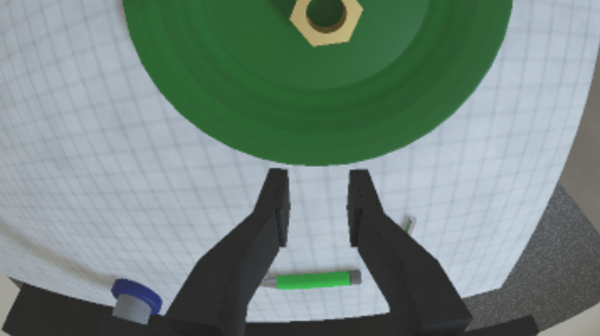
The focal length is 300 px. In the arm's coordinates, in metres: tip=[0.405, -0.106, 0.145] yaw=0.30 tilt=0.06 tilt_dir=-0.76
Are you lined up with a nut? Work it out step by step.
Nut: pixel (336, 32)
Going straight down, the gripper lands at: (314, 68)
Gap right in the image ≈ 0.014 m
Gap up in the image ≈ 0.031 m
Image right, in the arm's axes = (cos(yaw), sin(yaw)) = (cos(0.30), sin(0.30)) = (0.955, 0.296)
Image up, in the arm's axes = (-sin(yaw), cos(yaw)) = (-0.296, 0.955)
Move = gap right × image right + gap up × image up = 0.014 × (0.955, 0.296) + 0.031 × (-0.296, 0.955) = (0.004, 0.034) m
Target = tip + move = (0.405, -0.106) + (0.004, 0.034) = (0.409, -0.072) m
Distance to move = √(0.004² + 0.034²) = 0.034 m
Lined up (within 0.02 m)? 0.034 ≥ 0.02, so no
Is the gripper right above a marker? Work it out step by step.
Marker: pixel (313, 281)
Going straight down, the gripper lands at: (314, 68)
Gap right in the image ≈ -0.003 m
Gap up in the image ≈ -0.254 m
Image right, in the arm's axes = (cos(yaw), sin(yaw)) = (cos(0.30), sin(0.30)) = (0.955, 0.296)
Image up, in the arm's axes = (-sin(yaw), cos(yaw)) = (-0.296, 0.955)
Move = gap right × image right + gap up × image up = -0.003 × (0.955, 0.296) + (-0.254) × (-0.296, 0.955) = (0.072, -0.243) m
Target = tip + move = (0.405, -0.106) + (0.072, -0.243) = (0.477, -0.349) m
Distance to move = √(0.072² + (-0.243)²) = 0.253 m
Lined up (within 0.02 m)? 0.253 ≥ 0.02, so no
